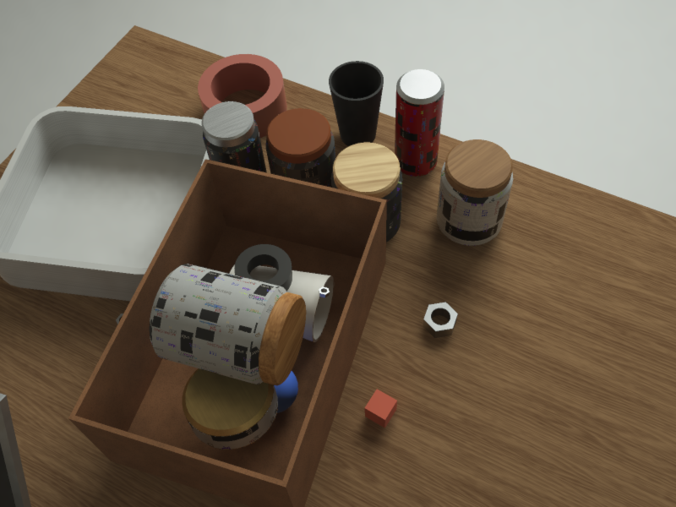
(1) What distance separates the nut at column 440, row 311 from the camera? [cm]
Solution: ~80.7 cm
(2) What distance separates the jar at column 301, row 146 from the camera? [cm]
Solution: ~81.3 cm
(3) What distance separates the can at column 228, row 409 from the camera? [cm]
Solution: ~67.0 cm
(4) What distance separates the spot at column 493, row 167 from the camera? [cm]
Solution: ~78.7 cm
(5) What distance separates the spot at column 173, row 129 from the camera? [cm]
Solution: ~91.6 cm
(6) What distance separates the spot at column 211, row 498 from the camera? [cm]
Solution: ~71.9 cm
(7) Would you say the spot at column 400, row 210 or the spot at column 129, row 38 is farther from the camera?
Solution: the spot at column 129, row 38
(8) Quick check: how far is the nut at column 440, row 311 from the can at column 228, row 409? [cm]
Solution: ~26.2 cm
